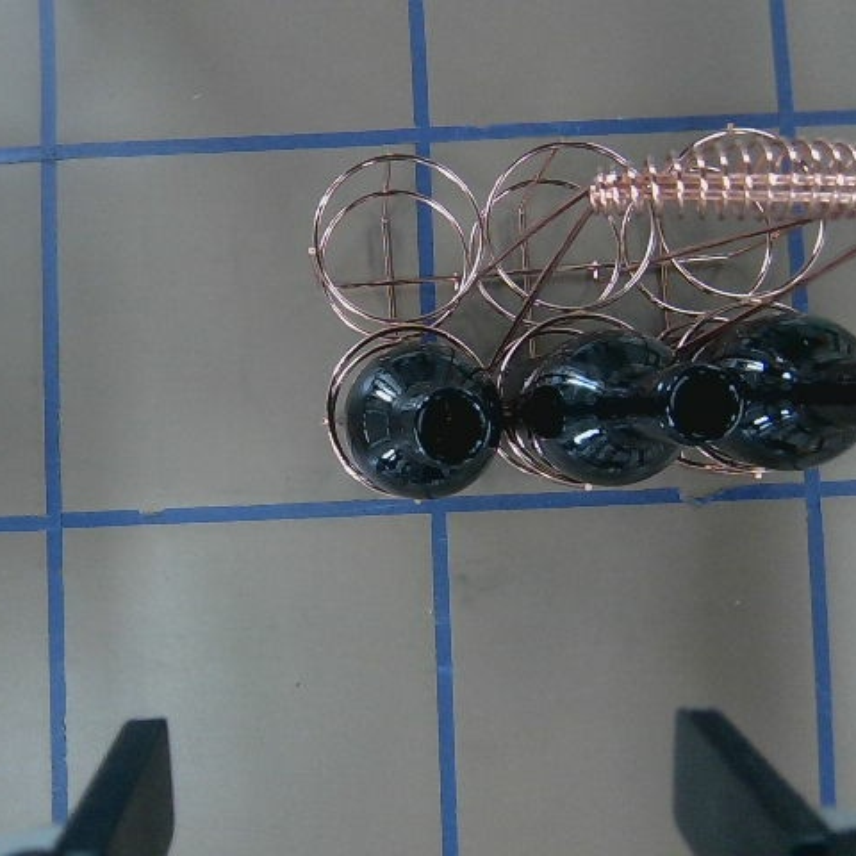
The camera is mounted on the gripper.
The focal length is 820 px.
left or right: which way does the bottle mouths at (x=452, y=423) go to reach the coiled handle at (x=753, y=181)?
Right.
In the image, does the coiled handle at (x=753, y=181) appear up or down from the bottle mouths at (x=452, y=423)?
Up.
